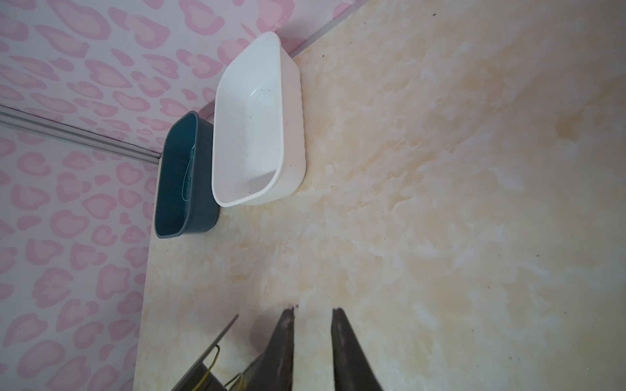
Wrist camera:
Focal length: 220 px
Measured against the claw, the white rectangular plastic tub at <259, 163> lies left.
Looking down the gripper's axis, the fingertips are behind the white rectangular plastic tub by 32.0 centimetres.
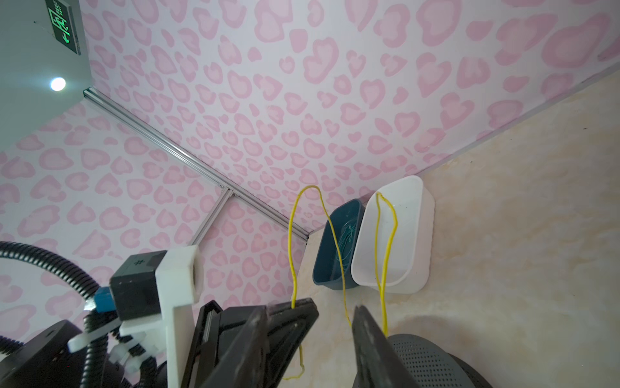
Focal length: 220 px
Measured against the claw, the grey perforated spool lies right.
Looking down the gripper's axis, the fingertips are behind the grey perforated spool by 8.3 centimetres.
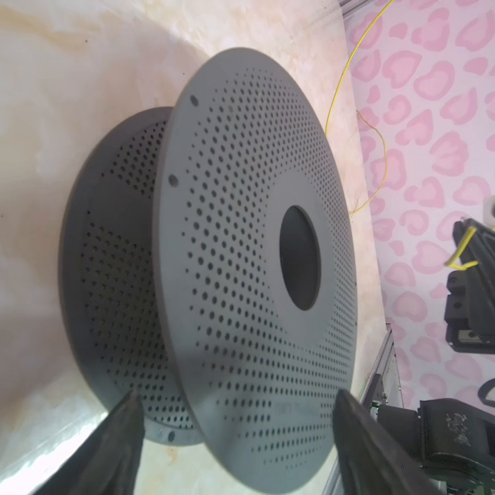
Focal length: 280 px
Looking down the gripper's axis, the fingertips are behind the grey spool at <256, 281> by 3.1 centimetres.
